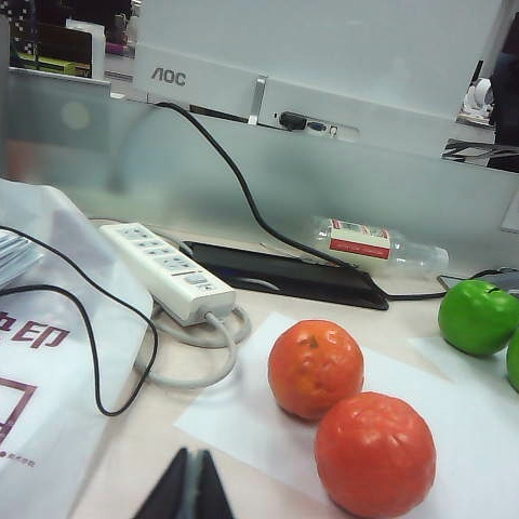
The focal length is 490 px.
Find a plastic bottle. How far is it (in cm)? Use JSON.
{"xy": [377, 249], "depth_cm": 65.3}
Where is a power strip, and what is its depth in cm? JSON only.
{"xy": [183, 287], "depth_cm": 47.0}
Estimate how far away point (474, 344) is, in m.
0.523
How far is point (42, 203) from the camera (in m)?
0.497
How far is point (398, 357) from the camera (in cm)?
50.9
